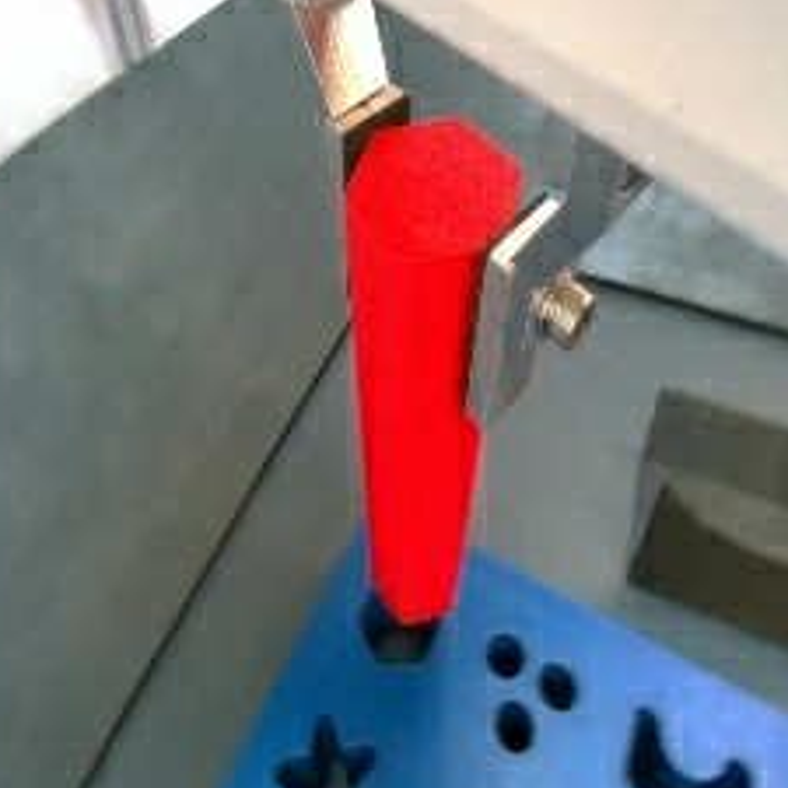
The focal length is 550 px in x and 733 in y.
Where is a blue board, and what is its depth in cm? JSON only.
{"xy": [527, 733], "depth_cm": 25.8}
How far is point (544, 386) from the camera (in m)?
0.432
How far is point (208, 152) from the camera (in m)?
0.402
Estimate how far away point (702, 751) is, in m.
0.241
